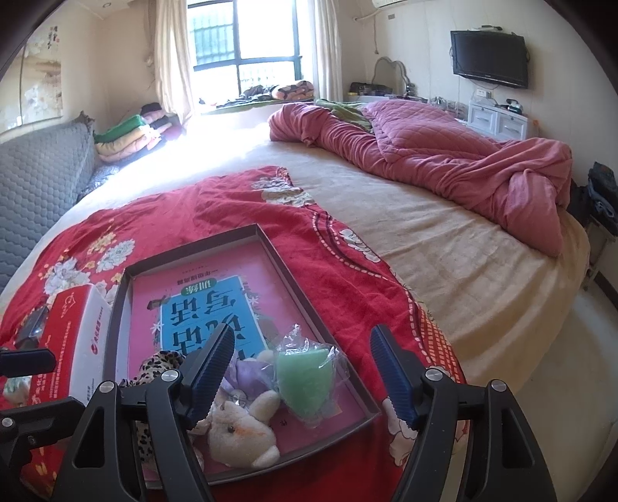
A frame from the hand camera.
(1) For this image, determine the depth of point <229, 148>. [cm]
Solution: 103.0 centimetres
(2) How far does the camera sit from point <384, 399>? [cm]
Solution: 16.0 centimetres
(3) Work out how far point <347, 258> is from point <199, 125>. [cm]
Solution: 258.9 centimetres
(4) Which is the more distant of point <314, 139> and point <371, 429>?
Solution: Point <314, 139>
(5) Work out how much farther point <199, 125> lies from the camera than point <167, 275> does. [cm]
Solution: 175.6 centimetres
